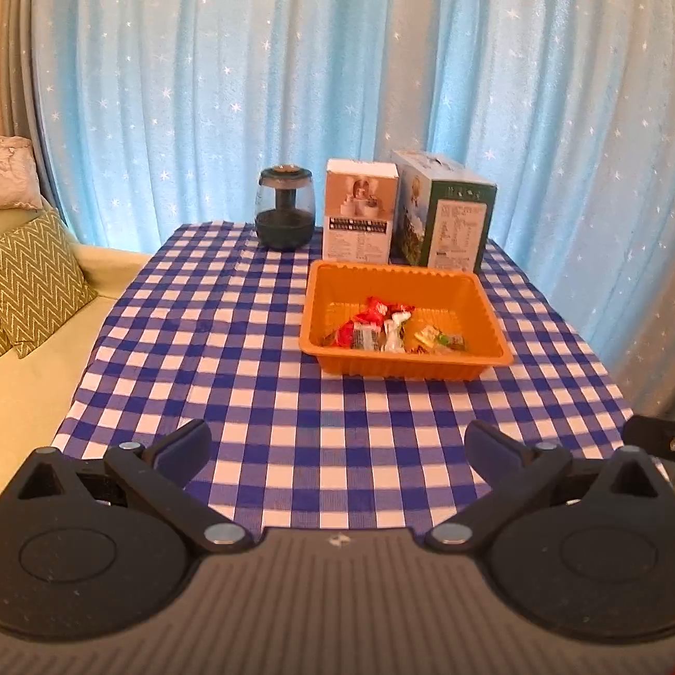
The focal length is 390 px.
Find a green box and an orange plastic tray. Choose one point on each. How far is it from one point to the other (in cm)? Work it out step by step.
Green box: pixel (445, 202), depth ≈ 61.5 cm
Orange plastic tray: pixel (451, 301), depth ≈ 62.9 cm
Difference in the image plane ≈ 16.8 cm
Depth difference = 62.9 - 61.5 = 1.4 cm
Distance = sqrt(difference in the image plane^2 + depth difference^2) = sqrt(16.8^2 + 1.4^2) = 16.9 cm
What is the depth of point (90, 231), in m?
1.211
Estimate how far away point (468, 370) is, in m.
0.489
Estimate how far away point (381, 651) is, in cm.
3.6
